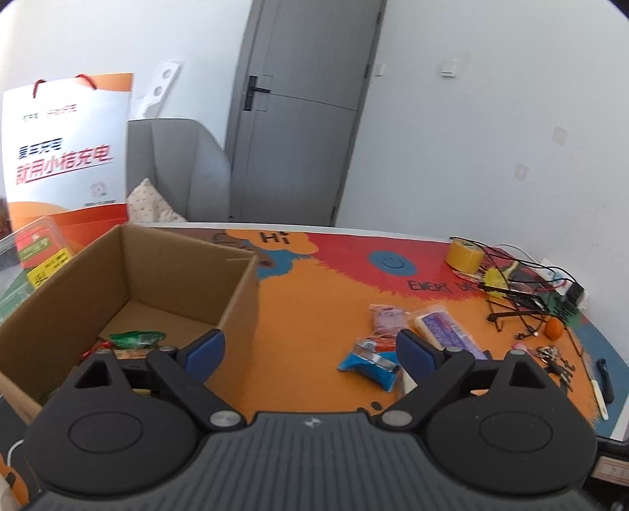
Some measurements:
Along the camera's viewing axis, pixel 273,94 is 1.64 meters out.
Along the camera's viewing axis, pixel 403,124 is 1.40 meters out.
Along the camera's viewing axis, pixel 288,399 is 0.25 meters out.
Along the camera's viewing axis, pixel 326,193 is 2.12 meters out.
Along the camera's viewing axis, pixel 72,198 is 0.30 meters out.
